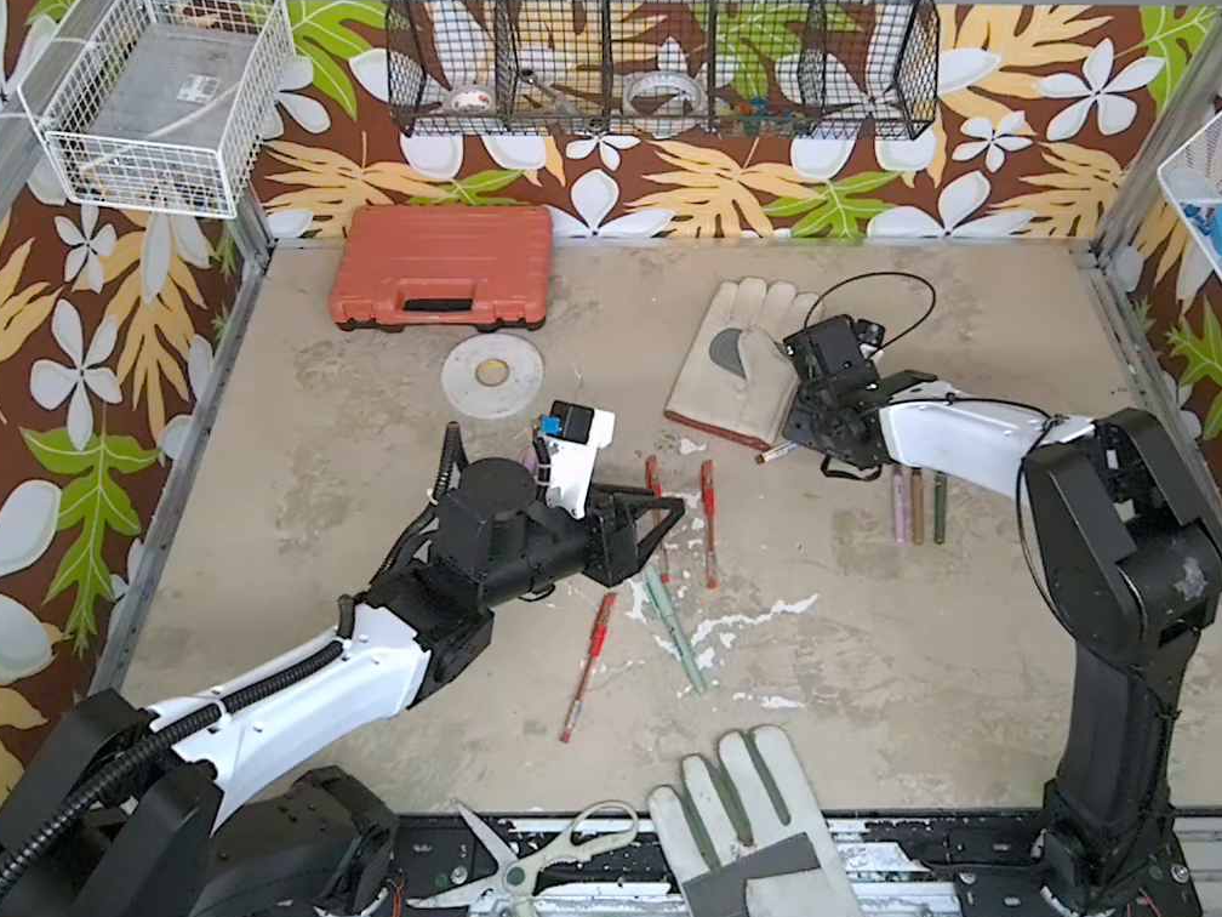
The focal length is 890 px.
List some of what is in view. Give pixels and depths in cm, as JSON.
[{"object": "red gel pen", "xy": [708, 497], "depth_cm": 97.8}, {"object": "white tape roll in basket", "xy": [663, 97], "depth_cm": 110.0}, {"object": "red gel pen", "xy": [610, 604], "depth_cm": 90.7}, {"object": "red plastic tool case", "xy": [395, 267], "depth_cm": 112.9}]
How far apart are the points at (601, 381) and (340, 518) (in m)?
0.34
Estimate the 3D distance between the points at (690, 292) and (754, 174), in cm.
18.2
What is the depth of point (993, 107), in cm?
109.7
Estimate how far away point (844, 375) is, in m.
0.81
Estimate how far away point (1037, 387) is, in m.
1.08
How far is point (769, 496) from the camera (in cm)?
98.6
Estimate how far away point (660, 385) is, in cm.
107.8
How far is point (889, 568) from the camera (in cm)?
93.5
